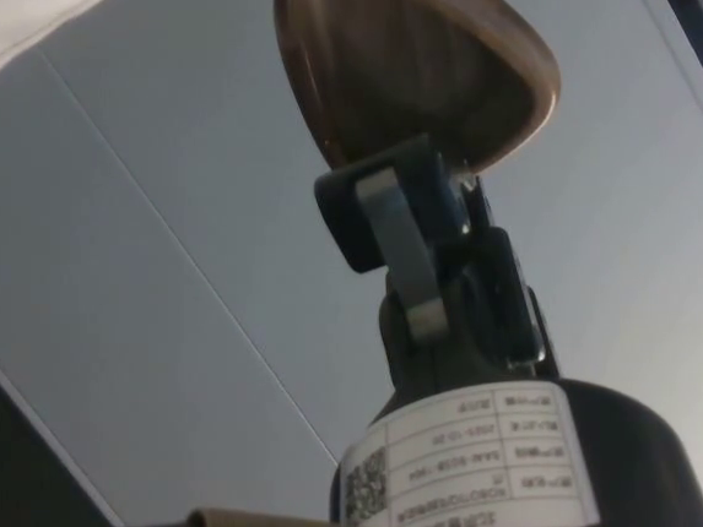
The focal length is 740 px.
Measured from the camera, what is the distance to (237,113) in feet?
4.042

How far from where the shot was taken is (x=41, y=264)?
1325 millimetres

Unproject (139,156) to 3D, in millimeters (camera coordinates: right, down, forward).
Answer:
(-357, -180, 1261)

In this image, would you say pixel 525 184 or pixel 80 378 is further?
pixel 80 378

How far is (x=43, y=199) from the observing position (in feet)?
4.221

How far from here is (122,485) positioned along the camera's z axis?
146.8 centimetres

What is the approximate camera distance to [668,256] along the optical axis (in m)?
1.256

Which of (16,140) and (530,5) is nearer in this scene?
(530,5)

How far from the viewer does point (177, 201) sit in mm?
1289

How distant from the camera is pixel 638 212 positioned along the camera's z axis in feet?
4.060

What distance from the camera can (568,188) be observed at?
1239mm

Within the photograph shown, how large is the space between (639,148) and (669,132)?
0.048m

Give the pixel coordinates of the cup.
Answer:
(414, 61)

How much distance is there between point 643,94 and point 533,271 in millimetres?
330

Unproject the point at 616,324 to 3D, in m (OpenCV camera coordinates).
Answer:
(0.460, 0.106, 1.305)

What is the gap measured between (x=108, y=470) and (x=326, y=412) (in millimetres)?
443

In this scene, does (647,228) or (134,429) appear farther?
(134,429)

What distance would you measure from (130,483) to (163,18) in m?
0.876
